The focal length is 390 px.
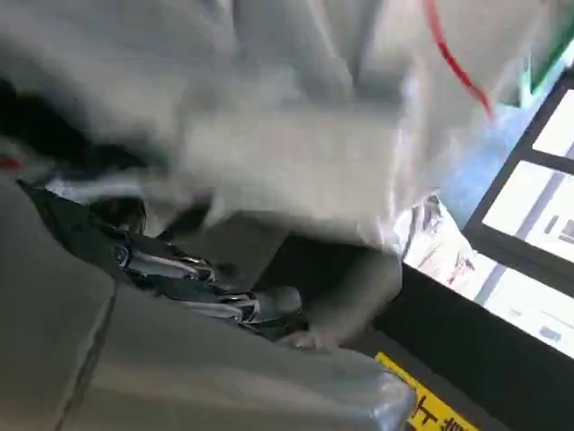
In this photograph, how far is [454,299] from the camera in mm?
248

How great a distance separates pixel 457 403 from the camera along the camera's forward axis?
217 mm

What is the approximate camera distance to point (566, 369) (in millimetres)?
198

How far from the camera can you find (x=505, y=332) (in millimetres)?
222

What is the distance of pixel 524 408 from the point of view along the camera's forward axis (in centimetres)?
20.0

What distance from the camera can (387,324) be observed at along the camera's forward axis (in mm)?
266
